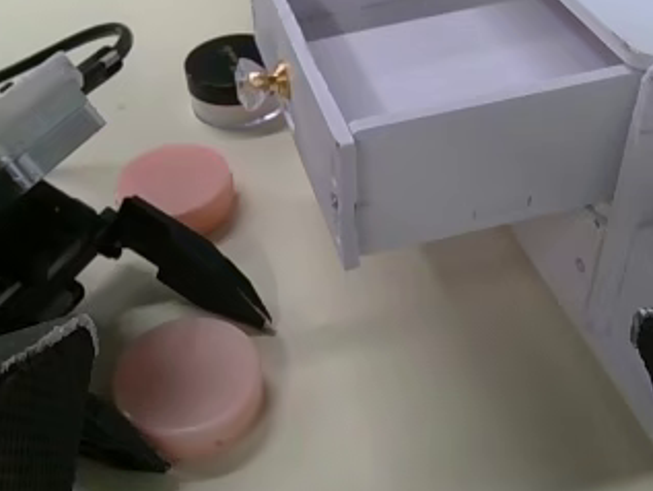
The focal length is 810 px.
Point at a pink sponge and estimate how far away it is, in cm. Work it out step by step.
Pixel: (186, 384)
Opposite edges: (145, 433), (242, 335)
Span in pixels = sqrt((242 - 145)^2 + (433 - 335)^2) = 138 px
Physical span: about 5.1 cm
Distance from the camera = focal length * physical span / span in pixels = 810 * 5.1 / 138 = 29.9 cm
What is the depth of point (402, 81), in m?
0.295
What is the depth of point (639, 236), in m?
0.249
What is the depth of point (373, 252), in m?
0.242
